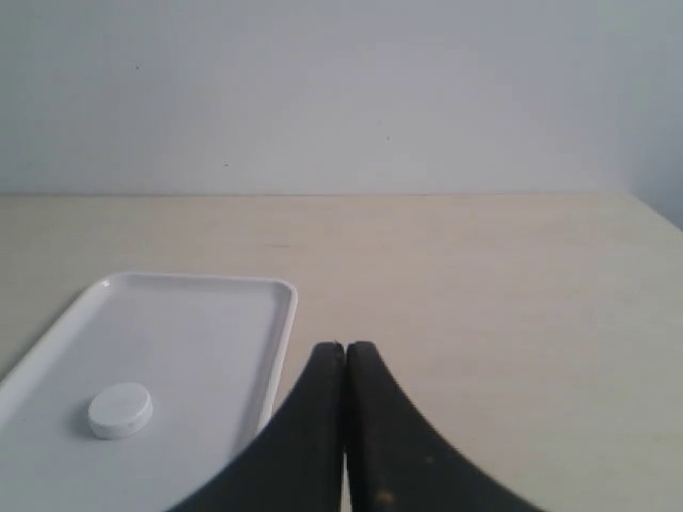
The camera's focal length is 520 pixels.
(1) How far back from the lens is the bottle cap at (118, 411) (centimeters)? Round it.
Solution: 35 cm.
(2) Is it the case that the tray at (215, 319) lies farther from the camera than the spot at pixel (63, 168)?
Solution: No.
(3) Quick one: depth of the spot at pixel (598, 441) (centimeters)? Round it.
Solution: 35 cm.
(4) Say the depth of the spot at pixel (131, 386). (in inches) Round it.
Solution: 15 in.
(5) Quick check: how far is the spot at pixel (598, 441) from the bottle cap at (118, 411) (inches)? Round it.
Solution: 13 in.
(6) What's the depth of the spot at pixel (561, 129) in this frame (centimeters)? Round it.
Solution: 67 cm.
